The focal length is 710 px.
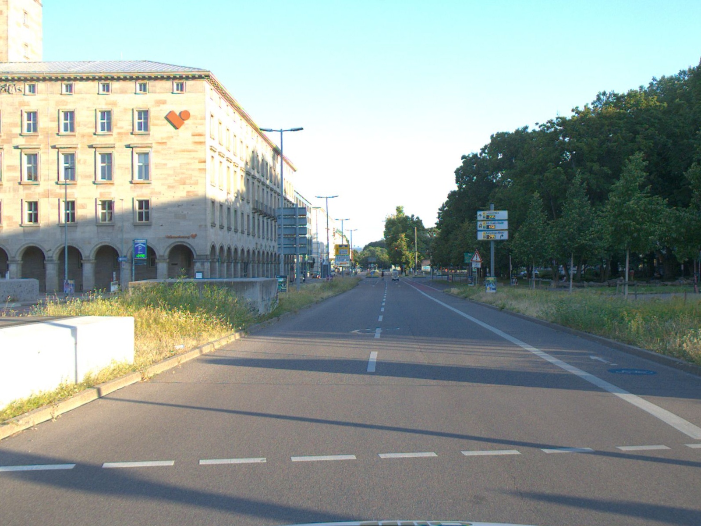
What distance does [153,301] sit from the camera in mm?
18945

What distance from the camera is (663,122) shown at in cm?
6242

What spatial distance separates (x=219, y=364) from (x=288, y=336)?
18.8 feet

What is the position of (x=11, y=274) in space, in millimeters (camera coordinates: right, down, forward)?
(-32583, 1031, 69483)

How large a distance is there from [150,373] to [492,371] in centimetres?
529

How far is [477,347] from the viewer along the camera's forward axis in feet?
50.4

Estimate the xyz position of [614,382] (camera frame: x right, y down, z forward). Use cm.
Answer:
(386, 166, 1021)

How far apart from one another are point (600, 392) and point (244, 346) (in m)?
8.10

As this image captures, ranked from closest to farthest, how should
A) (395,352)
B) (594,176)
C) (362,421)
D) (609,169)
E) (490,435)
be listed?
(490,435), (362,421), (395,352), (594,176), (609,169)

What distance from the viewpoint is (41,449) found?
6173 mm

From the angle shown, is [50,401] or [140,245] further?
[140,245]

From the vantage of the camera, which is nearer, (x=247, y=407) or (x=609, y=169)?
(x=247, y=407)

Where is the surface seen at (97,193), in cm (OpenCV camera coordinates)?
(-2435, -644, 6922)

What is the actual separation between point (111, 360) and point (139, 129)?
2750 inches

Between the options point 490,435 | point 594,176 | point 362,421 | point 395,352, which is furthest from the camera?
point 594,176

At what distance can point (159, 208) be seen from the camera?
2711 inches

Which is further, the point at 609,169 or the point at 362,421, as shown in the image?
the point at 609,169

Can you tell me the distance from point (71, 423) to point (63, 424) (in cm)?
21

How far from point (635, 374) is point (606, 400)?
9.28 ft

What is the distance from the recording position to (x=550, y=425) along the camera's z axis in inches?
280

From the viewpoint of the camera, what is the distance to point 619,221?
2830 cm

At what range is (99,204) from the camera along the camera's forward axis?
227ft

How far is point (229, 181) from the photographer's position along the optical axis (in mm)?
79041
